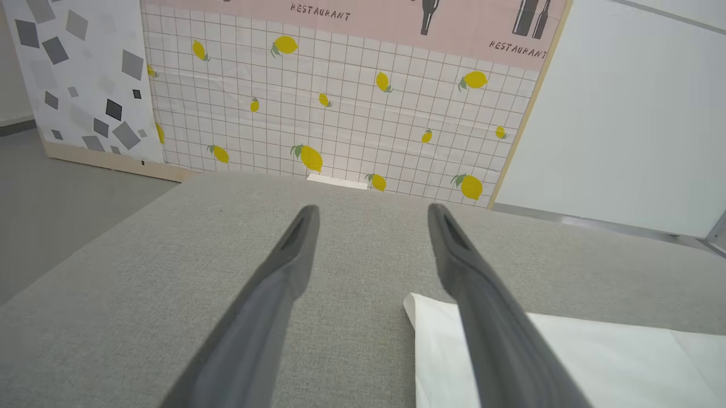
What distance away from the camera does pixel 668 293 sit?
1.135 ft

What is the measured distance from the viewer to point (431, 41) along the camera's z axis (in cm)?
80.2

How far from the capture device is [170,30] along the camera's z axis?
82.4 cm

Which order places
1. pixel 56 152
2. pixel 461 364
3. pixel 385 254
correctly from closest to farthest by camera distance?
pixel 461 364
pixel 385 254
pixel 56 152

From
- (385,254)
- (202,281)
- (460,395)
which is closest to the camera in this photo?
(460,395)

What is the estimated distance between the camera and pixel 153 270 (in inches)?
10.72

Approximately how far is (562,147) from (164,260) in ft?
4.186

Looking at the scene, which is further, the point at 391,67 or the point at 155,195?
the point at 155,195

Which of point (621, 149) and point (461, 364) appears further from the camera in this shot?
point (621, 149)

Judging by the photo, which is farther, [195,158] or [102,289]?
[195,158]

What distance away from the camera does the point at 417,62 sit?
0.829 meters

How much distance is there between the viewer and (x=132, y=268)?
27.2 centimetres

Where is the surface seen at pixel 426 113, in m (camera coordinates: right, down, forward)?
(0.205, -0.262, 0.894)

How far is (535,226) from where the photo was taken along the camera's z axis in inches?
18.02

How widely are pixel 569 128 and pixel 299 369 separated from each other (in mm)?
1219

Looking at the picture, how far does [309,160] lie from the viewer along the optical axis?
3.272 feet

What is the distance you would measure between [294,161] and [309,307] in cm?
80.6

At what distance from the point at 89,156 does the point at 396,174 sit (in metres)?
1.230

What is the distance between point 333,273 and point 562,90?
1.092 metres

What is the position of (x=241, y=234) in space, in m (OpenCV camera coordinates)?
(-0.148, 0.049, 0.334)

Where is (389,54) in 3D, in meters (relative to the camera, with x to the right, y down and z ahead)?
(0.079, -0.422, 0.823)

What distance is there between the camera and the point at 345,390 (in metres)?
0.201

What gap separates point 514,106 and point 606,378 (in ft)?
2.679
